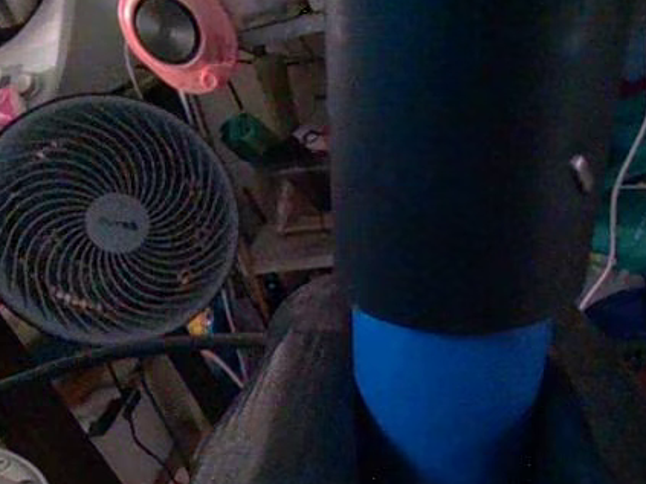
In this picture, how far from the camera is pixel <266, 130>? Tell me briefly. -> That's 1.145 metres.
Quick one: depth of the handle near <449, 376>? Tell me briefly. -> Its depth is about 0.058 metres.
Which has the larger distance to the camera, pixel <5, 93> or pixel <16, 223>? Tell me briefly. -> It would be pixel <5, 93>.
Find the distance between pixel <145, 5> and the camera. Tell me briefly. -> About 0.840 metres.
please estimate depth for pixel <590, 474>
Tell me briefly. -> The depth is 0.056 metres.
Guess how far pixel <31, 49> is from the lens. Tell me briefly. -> Looks like 1.201 metres.
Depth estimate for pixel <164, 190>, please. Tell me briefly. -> Estimated at 0.751 metres.
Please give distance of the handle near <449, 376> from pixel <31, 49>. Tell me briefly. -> ~1.316 metres
